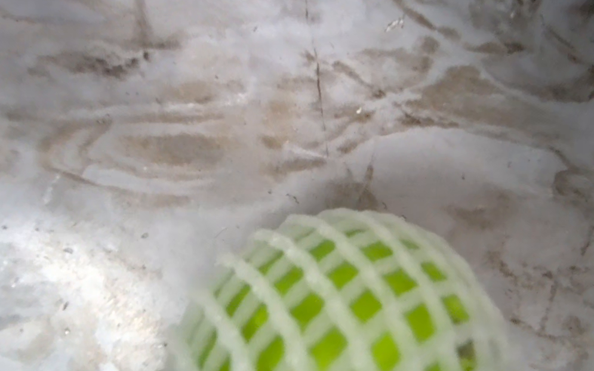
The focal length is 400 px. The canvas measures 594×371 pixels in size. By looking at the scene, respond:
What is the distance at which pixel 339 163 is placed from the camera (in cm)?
12.9

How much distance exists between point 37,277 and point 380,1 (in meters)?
0.131

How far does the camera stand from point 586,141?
0.432 ft

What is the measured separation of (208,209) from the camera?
128 millimetres

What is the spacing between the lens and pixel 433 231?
13.2cm

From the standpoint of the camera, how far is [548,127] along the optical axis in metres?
0.131

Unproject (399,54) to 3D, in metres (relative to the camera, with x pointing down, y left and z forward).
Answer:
(-0.039, -0.033, 0.126)

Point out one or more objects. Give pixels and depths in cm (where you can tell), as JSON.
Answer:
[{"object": "grey marble table", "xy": [138, 86], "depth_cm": 12.4}, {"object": "white foam mesh net", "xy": [344, 225]}]

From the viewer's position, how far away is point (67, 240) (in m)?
0.127

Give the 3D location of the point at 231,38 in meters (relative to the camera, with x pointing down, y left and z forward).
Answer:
(-0.041, 0.019, 0.124)

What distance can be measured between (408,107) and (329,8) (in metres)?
0.038

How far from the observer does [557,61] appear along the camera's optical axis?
12.9cm

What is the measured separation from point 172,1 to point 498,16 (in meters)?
0.102

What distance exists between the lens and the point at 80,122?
0.408 feet
